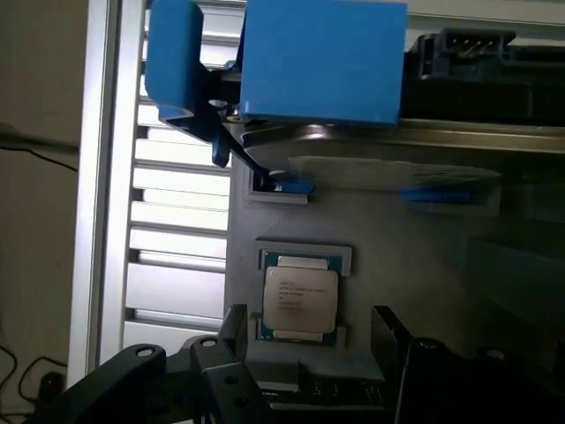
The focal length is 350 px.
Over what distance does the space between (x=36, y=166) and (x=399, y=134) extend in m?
1.312

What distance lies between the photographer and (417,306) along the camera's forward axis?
210mm

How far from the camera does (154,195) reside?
0.732 feet

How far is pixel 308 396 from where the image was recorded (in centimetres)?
19.6

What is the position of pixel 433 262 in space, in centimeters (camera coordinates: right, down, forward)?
(9.1, 2.8, 20.7)

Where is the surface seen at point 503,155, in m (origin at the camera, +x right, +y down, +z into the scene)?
(0.044, -0.012, 0.068)

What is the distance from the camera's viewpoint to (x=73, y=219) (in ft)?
3.633

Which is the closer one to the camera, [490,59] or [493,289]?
[490,59]

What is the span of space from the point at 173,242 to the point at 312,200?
9.3 centimetres

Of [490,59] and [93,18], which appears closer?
[490,59]

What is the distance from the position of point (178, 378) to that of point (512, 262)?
150mm

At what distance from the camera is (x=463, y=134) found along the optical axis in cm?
6.2

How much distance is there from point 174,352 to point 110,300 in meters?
0.054

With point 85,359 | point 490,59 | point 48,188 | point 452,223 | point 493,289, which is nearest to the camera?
point 490,59

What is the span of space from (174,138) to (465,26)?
18.8 centimetres

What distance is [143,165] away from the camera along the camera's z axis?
221mm

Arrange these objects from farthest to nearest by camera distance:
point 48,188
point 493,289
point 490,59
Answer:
1. point 48,188
2. point 493,289
3. point 490,59

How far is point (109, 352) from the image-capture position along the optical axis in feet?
0.751

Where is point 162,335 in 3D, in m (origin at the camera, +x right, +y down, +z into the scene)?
(-0.078, 0.078, 0.227)

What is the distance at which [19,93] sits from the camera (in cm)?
108.2

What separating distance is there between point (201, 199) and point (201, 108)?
0.164 meters

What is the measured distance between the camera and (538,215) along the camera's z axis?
199 mm
